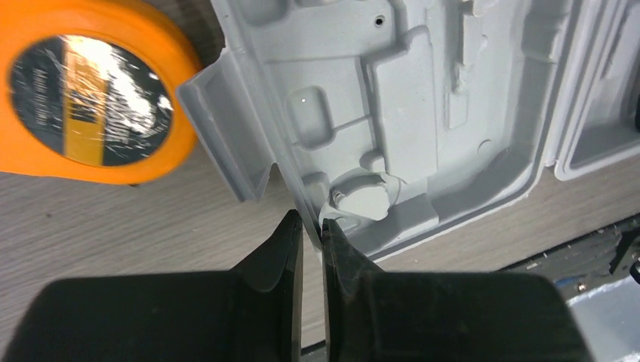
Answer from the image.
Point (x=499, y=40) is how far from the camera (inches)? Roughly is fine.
5 in
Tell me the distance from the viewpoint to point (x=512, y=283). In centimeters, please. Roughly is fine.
3 cm
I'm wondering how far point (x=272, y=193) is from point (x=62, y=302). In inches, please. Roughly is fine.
5 in
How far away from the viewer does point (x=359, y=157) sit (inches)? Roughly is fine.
6 in
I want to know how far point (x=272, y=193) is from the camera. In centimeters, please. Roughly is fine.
16 cm
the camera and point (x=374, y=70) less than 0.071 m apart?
Nope
